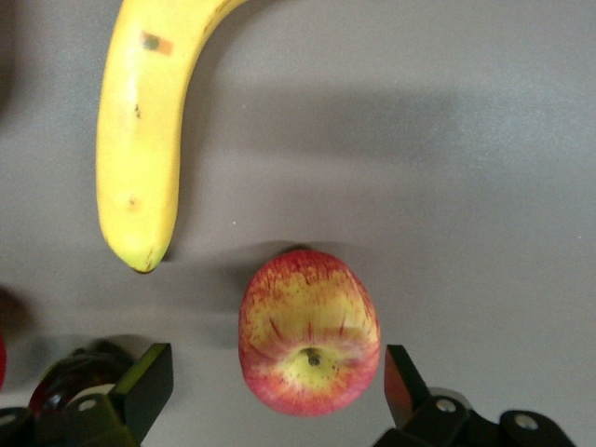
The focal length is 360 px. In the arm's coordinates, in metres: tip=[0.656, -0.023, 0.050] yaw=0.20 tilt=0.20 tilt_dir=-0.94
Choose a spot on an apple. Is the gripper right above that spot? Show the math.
Apple: at (309, 345)
Spot straight below the gripper: (278, 363)
Offset right in the image ≈ 0.013 m
Offset up in the image ≈ 0.015 m
Image right, in the arm's axes = (cos(yaw), sin(yaw)) = (cos(0.20), sin(0.20)) = (0.980, 0.199)
Image up, in the arm's axes = (-sin(yaw), cos(yaw)) = (-0.199, 0.980)
Move = offset right · image right + offset up · image up = 0.013 · (0.980, 0.199) + 0.015 · (-0.199, 0.980) = (0.010, 0.017) m
Target = tip + move = (0.656, -0.023) + (0.010, 0.017) = (0.666, -0.006) m
Distance to move = √(0.010² + 0.017²) = 0.01972 m
Lined up (within 0.02 m)? 0.01972 < 0.02, so yes
